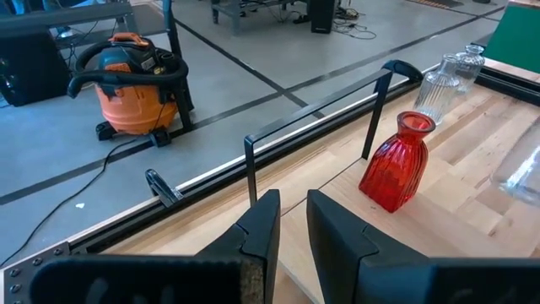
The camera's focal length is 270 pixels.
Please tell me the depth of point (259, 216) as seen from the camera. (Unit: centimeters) 7.8
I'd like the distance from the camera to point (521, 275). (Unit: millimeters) 36
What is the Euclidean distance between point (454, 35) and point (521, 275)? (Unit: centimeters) 437.1
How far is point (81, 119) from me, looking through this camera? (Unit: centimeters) 203.4
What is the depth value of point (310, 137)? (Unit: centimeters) 49.3
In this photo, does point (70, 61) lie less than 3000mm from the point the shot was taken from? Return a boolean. true
